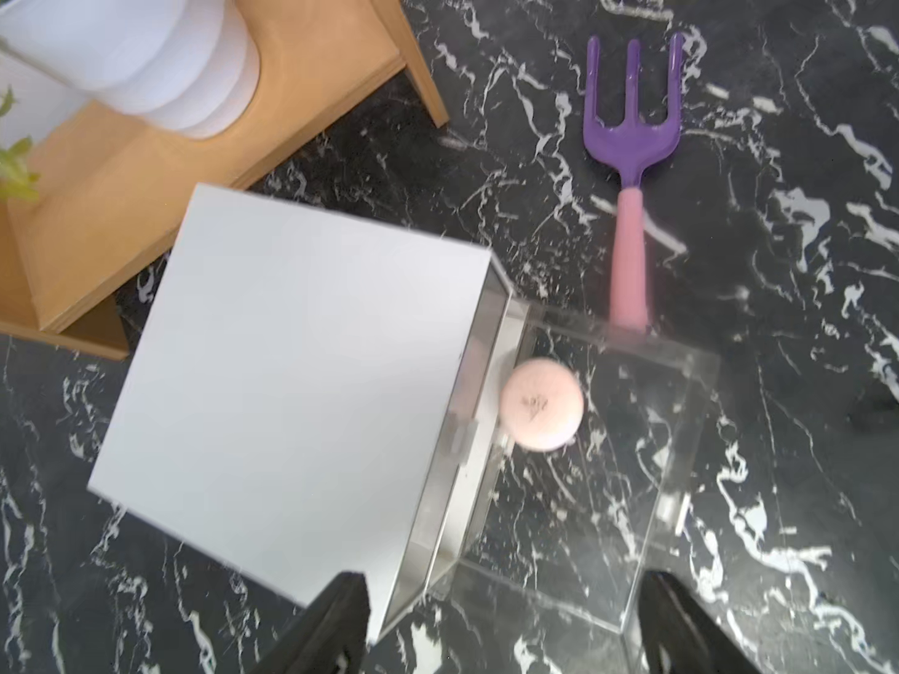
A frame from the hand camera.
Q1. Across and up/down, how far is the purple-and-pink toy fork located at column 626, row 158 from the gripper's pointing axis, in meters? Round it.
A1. 0.09 meters to the right, 0.08 meters up

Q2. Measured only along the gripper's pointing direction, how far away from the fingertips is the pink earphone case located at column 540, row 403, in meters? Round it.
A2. 0.14 meters

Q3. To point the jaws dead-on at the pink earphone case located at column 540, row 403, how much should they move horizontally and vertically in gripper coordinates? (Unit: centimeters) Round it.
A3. 2 centimeters to the right, 4 centimeters down

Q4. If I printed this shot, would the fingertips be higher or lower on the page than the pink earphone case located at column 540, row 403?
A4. lower

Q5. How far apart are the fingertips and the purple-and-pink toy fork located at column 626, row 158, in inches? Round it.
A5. 12 inches

